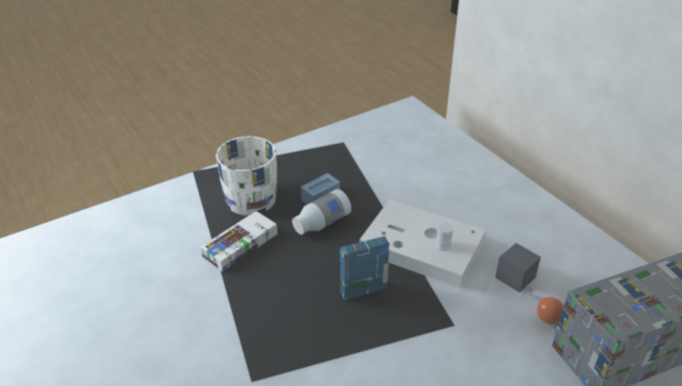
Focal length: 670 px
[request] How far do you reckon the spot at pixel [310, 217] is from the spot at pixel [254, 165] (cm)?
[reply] 17.4 cm
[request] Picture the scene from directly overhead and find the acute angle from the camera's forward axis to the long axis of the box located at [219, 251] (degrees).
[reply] 42 degrees
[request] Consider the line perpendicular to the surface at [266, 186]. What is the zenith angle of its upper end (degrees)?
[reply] 86 degrees
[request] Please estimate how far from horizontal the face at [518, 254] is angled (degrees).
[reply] 0 degrees
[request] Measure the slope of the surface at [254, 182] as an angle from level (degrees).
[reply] 88 degrees
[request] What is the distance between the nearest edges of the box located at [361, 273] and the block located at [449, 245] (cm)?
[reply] 4.1 cm
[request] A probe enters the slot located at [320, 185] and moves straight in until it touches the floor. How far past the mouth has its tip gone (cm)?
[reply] 0.6 cm
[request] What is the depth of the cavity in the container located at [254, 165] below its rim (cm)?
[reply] 9.7 cm
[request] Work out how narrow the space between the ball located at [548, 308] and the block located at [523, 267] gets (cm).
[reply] 4.2 cm
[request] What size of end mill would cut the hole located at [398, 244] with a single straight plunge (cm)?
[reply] 1.7 cm
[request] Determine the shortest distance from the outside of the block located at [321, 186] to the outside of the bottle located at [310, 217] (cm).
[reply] 1.4 cm
